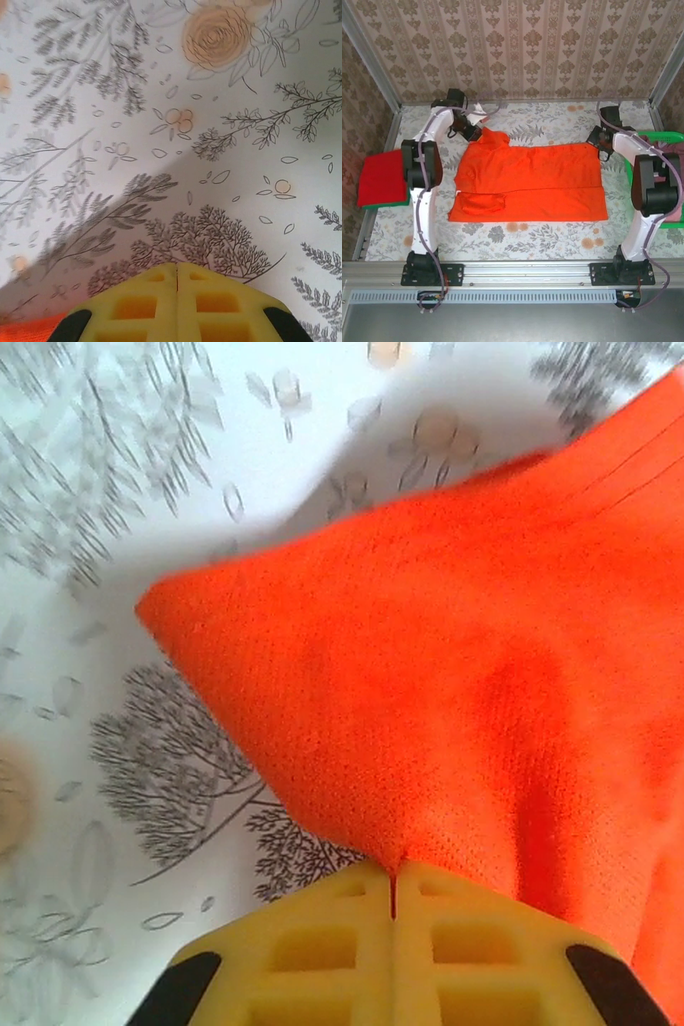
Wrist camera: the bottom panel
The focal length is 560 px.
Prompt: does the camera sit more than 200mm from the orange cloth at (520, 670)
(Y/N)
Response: N

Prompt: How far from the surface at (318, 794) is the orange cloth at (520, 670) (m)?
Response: 0.055

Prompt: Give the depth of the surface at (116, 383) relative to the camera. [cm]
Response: 13.5

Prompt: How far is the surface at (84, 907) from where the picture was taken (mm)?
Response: 134

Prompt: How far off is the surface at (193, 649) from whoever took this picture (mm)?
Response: 117

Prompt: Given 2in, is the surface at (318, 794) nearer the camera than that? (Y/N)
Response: N

